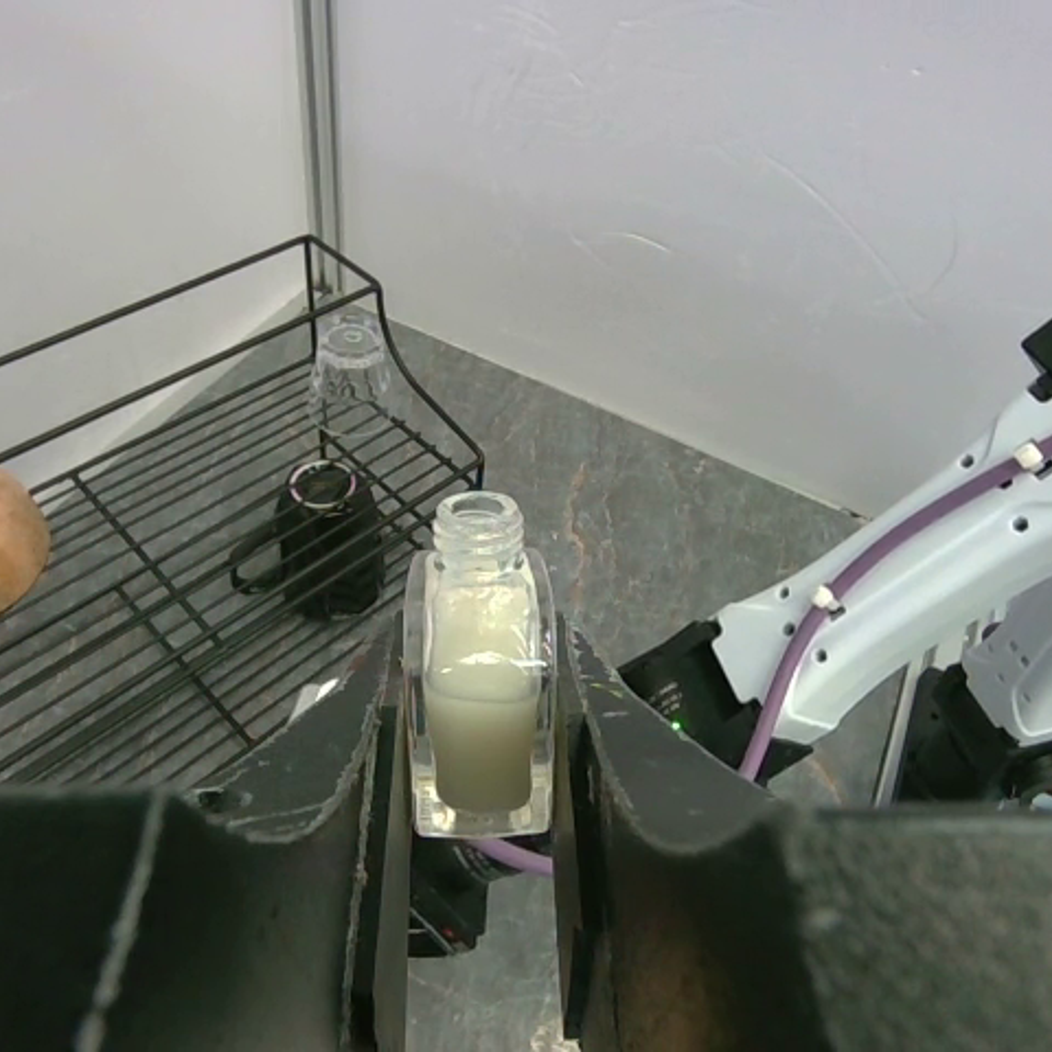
distance from camera to the rack in cm? Round it. 65 cm
How long is the bottle at x=478, y=612 from one end to the other in cm? Round it. 5 cm
I'd like the distance from the camera to the bottle at x=478, y=612. Answer in cm. Round it. 11 cm
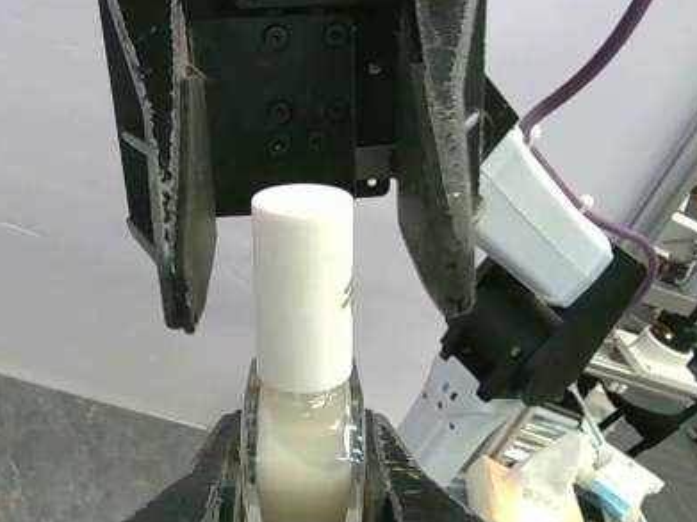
distance from camera to the white cap in cm? Round it. 10 cm
How long is the white cap from one end to the other in cm? Round it. 3 cm
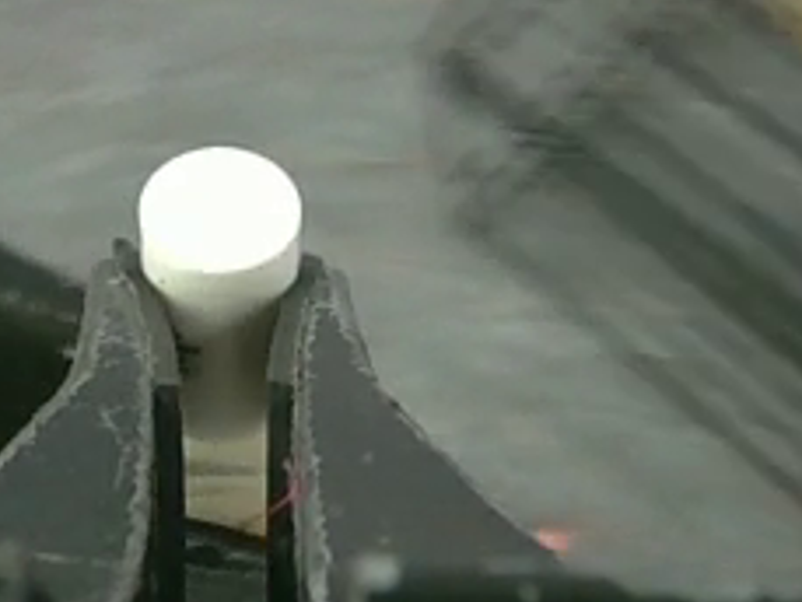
distance from camera to the small white cap at x=215, y=208 in cm? Round it. 13 cm
